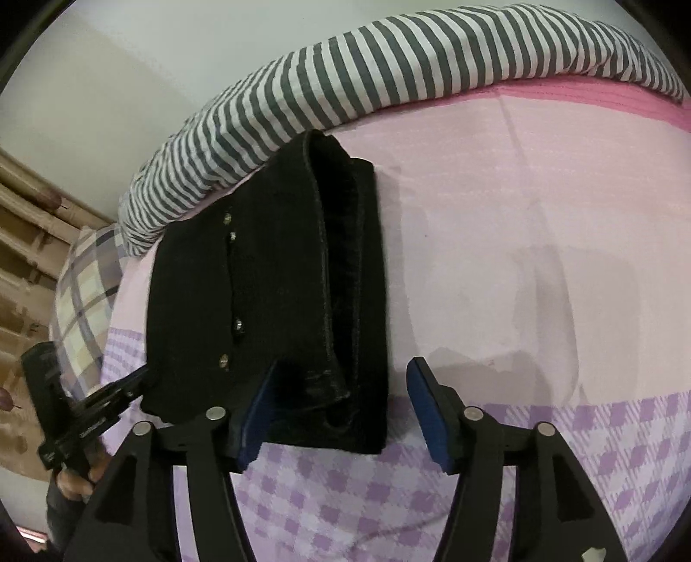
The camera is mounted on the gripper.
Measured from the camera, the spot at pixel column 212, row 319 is 166 mm away.
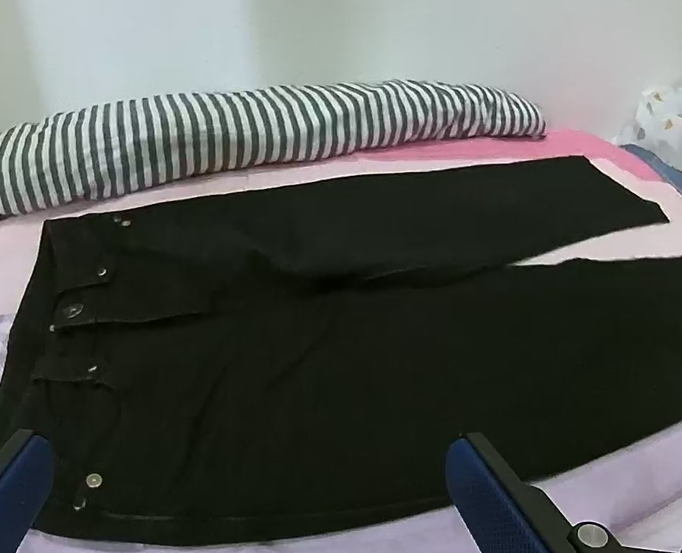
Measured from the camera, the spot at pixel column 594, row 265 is 404 mm away.
